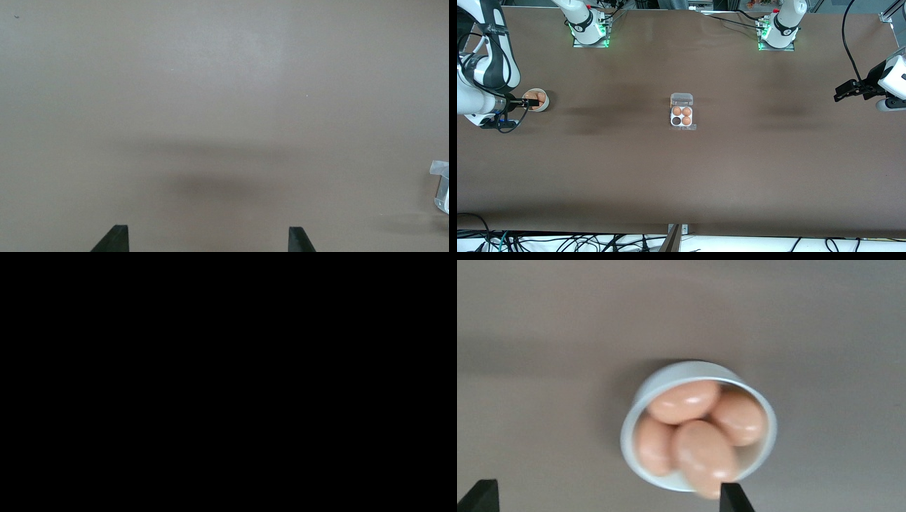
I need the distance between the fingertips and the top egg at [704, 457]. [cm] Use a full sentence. From the fingertips, the distance to the top egg at [704, 457] comes to 12.7 cm.
